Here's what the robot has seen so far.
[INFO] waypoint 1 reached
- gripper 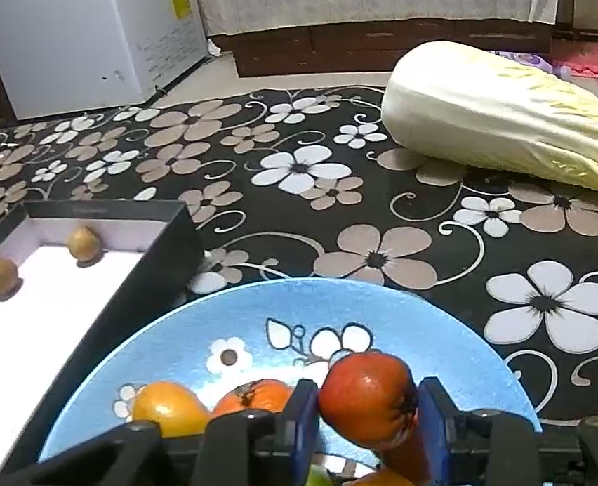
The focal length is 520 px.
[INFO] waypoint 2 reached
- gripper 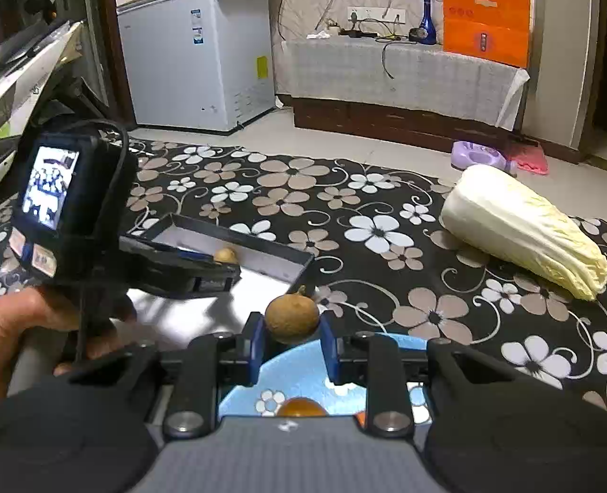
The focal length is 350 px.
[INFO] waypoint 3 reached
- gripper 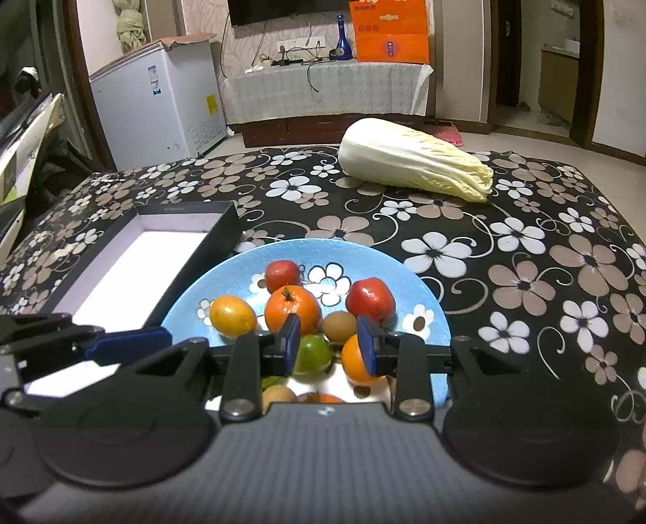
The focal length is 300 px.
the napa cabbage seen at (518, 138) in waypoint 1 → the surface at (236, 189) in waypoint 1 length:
8.3 inches
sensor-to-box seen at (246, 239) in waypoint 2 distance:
12.7 inches
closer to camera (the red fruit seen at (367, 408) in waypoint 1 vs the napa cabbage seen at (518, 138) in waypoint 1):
the red fruit
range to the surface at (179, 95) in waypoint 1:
77.7 inches
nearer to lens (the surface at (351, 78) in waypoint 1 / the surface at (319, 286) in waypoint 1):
the surface at (319, 286) in waypoint 1
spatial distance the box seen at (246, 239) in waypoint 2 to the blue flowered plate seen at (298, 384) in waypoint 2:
5.8 inches
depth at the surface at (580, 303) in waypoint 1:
9.7 inches
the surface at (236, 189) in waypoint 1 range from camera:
15.7 inches
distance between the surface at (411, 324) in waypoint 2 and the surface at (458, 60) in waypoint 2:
58.6 inches
